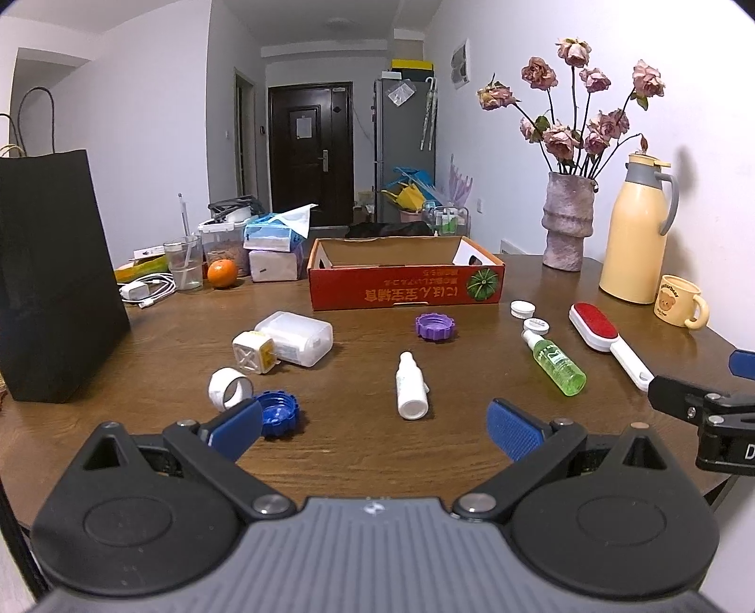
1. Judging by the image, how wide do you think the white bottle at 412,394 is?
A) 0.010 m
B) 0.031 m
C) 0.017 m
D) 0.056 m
B
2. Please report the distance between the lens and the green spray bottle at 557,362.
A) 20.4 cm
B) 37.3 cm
B
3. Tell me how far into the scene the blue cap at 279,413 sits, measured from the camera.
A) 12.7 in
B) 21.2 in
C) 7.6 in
A
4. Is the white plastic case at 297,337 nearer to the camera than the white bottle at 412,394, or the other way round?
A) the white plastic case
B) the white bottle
B
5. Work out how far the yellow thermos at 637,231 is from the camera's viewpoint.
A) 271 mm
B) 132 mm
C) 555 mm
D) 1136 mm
C
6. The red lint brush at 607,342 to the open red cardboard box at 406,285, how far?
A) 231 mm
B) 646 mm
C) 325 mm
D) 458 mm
C
